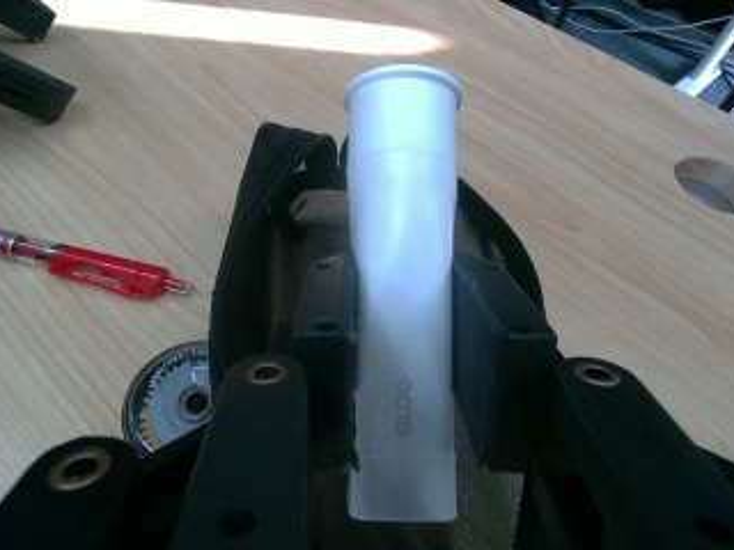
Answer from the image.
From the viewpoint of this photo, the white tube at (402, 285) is 10 centimeters away.
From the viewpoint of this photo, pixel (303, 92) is 31 centimeters away.
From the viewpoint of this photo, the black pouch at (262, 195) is 15 centimeters away.
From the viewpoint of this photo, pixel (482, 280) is 9 centimeters away.
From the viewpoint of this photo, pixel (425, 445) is 10 centimeters away.
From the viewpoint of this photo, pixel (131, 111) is 28 centimeters away.
